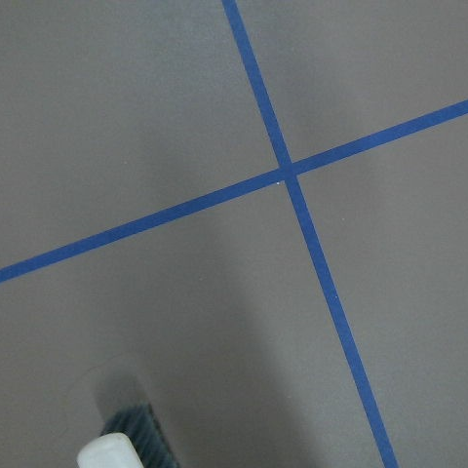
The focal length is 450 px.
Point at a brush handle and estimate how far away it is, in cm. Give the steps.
Location: (111, 450)
Edge pixels: (80, 450), (135, 450)
Apparent size = 135 - 80 = 55 px
Actual size ≈ 3.6 cm
Distance from the camera = focal length · actual size / apparent size = 450 · 3.6 / 55 = 29.5 cm
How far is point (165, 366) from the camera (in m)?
0.348
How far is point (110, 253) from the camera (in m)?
0.349
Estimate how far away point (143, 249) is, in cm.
34.8
